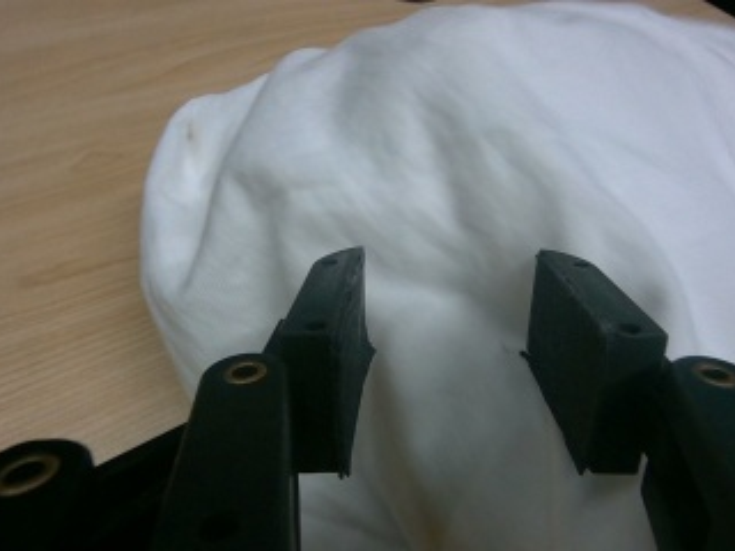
Camera distance of the point at x=95, y=150? Answer: 24.1 cm
how far between the point at x=95, y=150 and the point at x=150, y=28 Answer: 11.4 cm
Check which of the point at x=155, y=129 and the point at x=150, y=28 is farther from the camera. Answer: the point at x=150, y=28
Between the point at x=733, y=382 and the point at x=653, y=418, how far is it? Answer: 1.2 cm
Distance of the point at x=155, y=503 from the lens? Answer: 6.4 cm
How much distance separates the camera from the point at x=653, y=418? Answer: 7.0 cm
Estimate, in the real 3D scene, the distance from the point at x=155, y=129 to the point at x=591, y=331. Answer: 24.0 cm
